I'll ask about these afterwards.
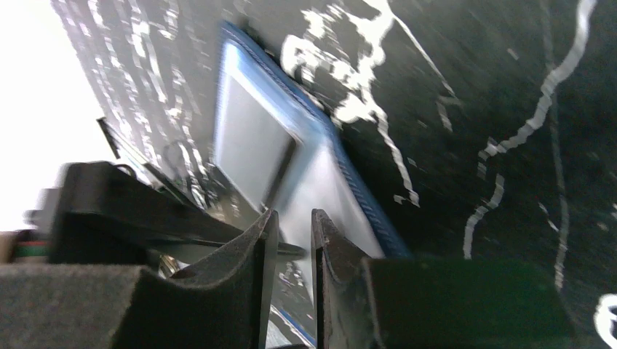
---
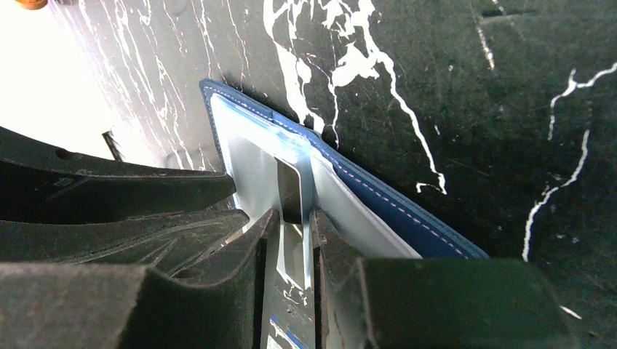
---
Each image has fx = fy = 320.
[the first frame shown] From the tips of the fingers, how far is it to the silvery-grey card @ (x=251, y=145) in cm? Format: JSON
{"estimate_cm": 7.5}
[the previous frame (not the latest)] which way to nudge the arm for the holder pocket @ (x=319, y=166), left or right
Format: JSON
{"estimate": "right"}
